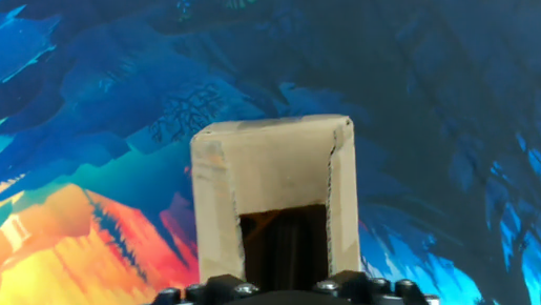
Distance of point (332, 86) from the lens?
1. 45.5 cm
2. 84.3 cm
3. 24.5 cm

1. 45.5 cm

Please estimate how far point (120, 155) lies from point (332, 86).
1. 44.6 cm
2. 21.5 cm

2. 21.5 cm

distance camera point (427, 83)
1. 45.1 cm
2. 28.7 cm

1. 45.1 cm

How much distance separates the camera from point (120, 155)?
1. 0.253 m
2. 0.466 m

2. 0.466 m

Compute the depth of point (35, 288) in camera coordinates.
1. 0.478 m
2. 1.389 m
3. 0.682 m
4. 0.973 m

1. 0.478 m

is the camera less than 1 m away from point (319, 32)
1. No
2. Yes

2. Yes

